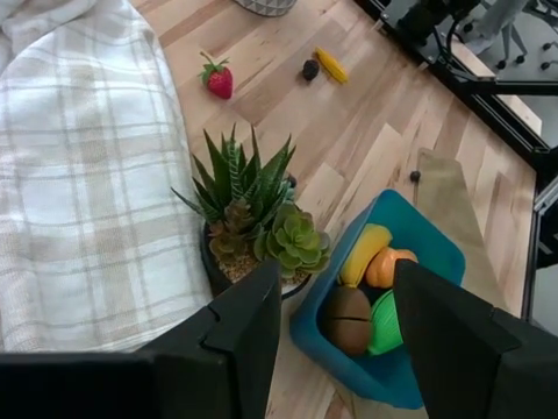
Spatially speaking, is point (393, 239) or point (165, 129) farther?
point (393, 239)

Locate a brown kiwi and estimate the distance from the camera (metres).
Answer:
[344, 321], 0.336 metres

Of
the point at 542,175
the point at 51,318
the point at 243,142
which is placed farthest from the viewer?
the point at 542,175

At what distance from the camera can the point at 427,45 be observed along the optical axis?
0.66 meters

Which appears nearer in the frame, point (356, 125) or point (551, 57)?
point (356, 125)

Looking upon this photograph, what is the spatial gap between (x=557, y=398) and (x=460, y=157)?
0.64 meters

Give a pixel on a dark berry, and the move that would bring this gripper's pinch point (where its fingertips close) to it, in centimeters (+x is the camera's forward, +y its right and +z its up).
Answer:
[309, 69], offset (40.7, 2.4, 21.2)

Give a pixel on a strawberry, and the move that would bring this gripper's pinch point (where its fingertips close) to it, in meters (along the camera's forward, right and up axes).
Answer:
(216, 78), offset (0.316, -0.087, 0.164)

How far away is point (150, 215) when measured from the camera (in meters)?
0.32

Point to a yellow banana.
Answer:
[362, 251]

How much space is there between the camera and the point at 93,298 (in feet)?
0.94

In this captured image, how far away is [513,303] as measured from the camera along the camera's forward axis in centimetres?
51.9

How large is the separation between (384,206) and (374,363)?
16.7 centimetres

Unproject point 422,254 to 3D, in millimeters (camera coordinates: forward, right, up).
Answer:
(431, 169, -53)

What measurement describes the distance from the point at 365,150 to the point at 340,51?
0.18 metres

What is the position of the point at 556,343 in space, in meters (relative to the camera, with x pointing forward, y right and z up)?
(0.057, 0.045, -0.022)

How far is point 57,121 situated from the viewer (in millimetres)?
324

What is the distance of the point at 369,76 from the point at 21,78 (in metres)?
0.46

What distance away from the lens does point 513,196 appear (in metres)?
0.64

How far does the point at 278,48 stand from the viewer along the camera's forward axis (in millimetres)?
525

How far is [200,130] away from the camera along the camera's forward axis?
41.5 cm
